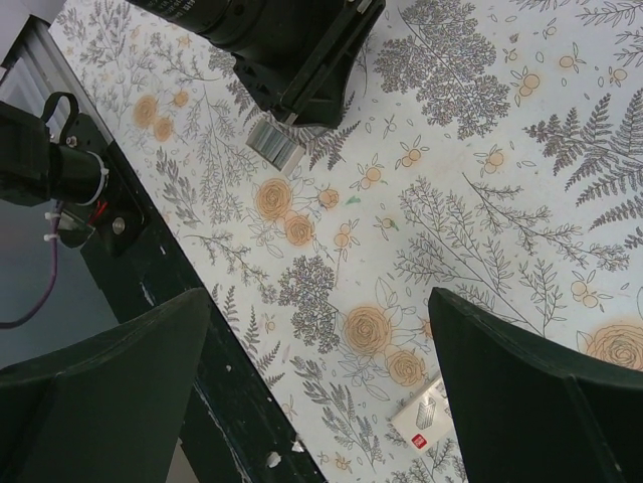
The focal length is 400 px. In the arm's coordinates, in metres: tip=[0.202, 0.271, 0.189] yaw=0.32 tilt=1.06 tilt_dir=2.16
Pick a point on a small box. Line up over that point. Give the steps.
Small box: pixel (423, 423)
Going straight down, the gripper lands at: (419, 297)
Gap right in the image ~ 0.003 m
Gap up in the image ~ -0.089 m
Image right, in the arm's axes = (cos(yaw), sin(yaw)) = (cos(0.32), sin(0.32)) = (0.949, 0.315)
Image up, in the arm's axes = (-sin(yaw), cos(yaw)) = (-0.315, 0.949)
Move = gap right * image right + gap up * image up = 0.003 * (0.949, 0.315) + (-0.089) * (-0.315, 0.949) = (0.031, -0.084) m
Goal = tip + move = (0.202, 0.271) + (0.031, -0.084) = (0.233, 0.187) m
Distance to move = sqrt(0.031**2 + (-0.084)**2) = 0.090 m
Already lined up (within 0.02 m)? 0.090 >= 0.02, so no
